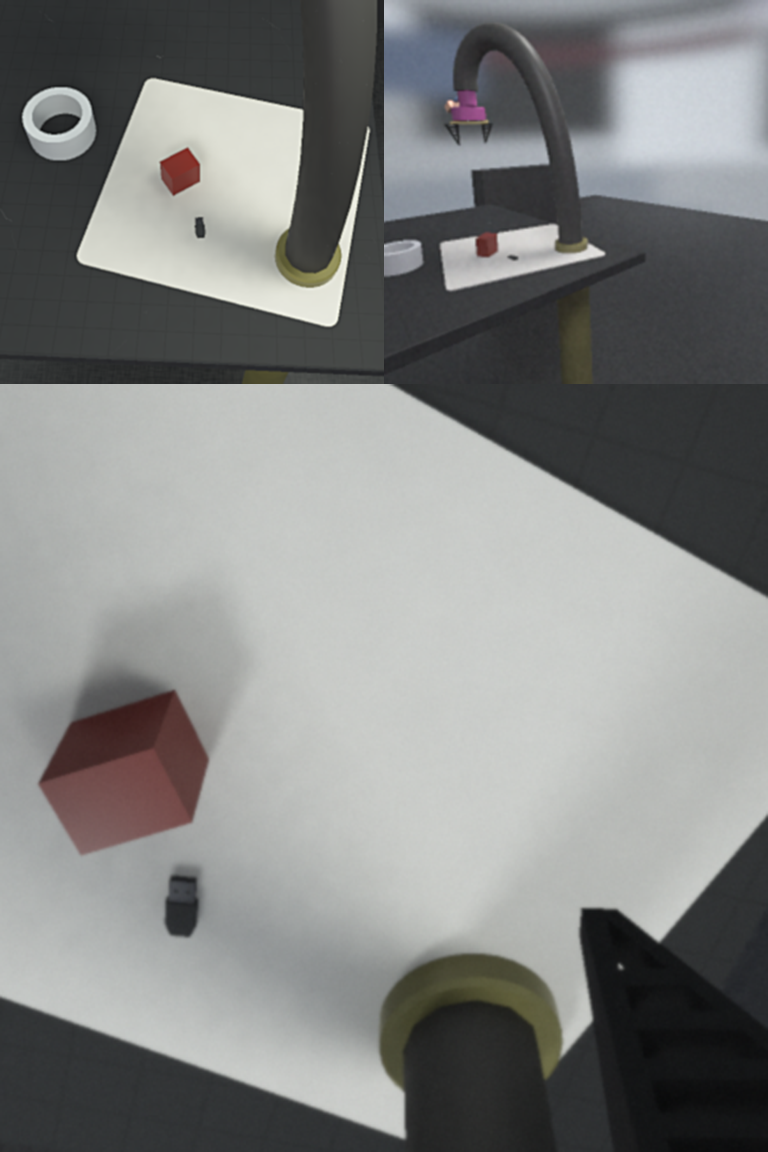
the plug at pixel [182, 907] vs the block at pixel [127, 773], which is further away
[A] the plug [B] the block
[A]

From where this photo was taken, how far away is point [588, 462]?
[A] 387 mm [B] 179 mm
[A]

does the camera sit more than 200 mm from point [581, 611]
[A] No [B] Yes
[B]

